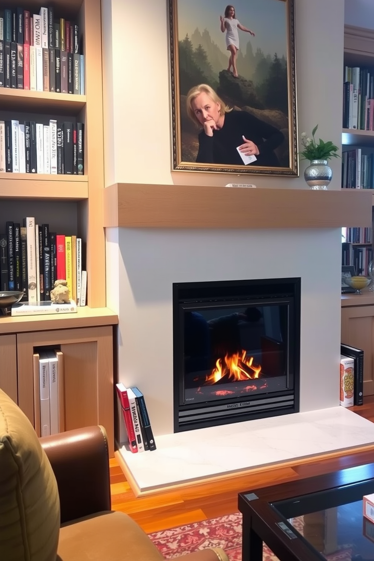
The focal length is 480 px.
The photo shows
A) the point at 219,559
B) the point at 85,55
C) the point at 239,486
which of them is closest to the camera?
the point at 219,559

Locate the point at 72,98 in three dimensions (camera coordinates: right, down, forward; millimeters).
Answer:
(-597, -946, 2496)

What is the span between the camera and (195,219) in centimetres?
239

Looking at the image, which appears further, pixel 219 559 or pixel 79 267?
pixel 79 267

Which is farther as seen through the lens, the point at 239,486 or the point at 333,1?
the point at 333,1

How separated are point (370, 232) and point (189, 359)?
1.83 m

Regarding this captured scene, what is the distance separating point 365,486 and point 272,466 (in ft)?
2.78

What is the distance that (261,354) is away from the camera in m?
2.83

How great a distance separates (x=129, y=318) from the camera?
242cm

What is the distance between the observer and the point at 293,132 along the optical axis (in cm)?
268

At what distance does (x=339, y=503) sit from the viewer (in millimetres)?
1396

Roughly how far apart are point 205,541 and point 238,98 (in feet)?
6.92

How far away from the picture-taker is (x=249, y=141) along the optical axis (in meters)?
2.60

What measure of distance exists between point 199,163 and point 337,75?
1033 millimetres

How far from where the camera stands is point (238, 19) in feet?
8.38

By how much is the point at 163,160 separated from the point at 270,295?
3.18 ft

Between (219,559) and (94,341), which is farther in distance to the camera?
(94,341)

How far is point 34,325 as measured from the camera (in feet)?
7.34

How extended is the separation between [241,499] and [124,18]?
2172 mm

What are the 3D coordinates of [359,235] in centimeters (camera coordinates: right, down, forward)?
(128, -33, 356)

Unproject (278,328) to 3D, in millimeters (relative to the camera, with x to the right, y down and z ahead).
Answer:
(540, 285, 2826)

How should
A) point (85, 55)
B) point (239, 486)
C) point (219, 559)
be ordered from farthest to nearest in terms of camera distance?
point (85, 55), point (239, 486), point (219, 559)

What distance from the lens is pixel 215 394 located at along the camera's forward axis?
270 centimetres
